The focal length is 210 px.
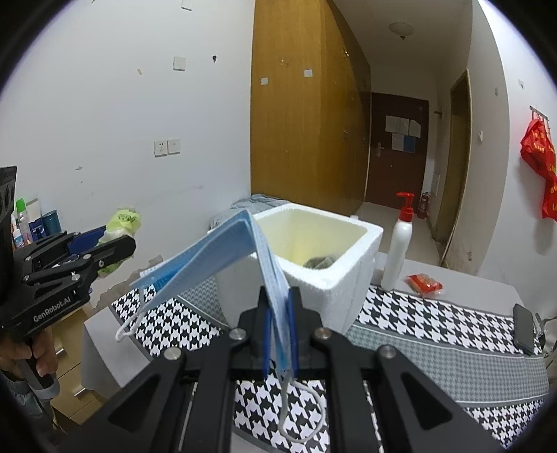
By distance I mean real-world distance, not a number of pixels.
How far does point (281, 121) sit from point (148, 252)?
1.25 metres

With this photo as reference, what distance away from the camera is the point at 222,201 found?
59.36 inches

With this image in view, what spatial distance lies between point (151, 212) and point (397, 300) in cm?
117.8

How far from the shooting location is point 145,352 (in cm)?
24.7

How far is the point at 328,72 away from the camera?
1.19 meters

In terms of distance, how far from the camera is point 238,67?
3.934 ft

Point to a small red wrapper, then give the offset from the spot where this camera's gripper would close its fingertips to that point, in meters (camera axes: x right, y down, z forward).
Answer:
[424, 281], offset (0.313, 0.058, 0.248)

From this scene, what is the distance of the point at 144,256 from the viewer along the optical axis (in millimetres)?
1042

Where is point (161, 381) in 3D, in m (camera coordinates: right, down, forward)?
(-0.038, 0.046, 0.049)

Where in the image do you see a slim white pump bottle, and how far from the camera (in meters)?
(398,255), 0.356 meters

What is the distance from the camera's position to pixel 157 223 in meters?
1.07

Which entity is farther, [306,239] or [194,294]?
[194,294]

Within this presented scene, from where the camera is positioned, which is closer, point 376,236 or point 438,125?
point 376,236

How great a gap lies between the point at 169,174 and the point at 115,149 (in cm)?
37.1

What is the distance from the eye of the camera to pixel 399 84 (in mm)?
2504

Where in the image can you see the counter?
(480,282)

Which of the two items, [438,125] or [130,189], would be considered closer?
[130,189]

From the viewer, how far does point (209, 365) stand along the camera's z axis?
0.06m

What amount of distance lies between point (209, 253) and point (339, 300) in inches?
5.08

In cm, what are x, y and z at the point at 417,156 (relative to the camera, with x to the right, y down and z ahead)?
(235.8, -136.5, 288.4)
